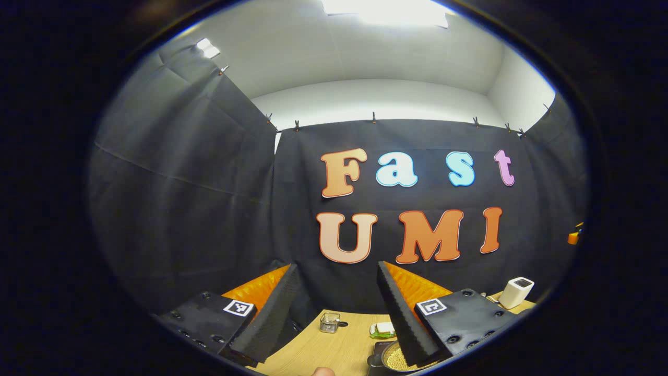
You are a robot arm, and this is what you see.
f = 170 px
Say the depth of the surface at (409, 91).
Estimated at 2.002 metres.
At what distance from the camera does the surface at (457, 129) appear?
It's 0.883 metres away.
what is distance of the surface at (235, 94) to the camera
Roughly 0.690 metres.
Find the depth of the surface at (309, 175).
Roughly 1.111 metres.
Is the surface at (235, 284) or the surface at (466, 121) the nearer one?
The surface at (235, 284) is closer.
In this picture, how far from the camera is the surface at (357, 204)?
Its depth is about 0.931 metres.
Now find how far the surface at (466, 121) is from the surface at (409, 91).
Straight line: 1.567 metres.
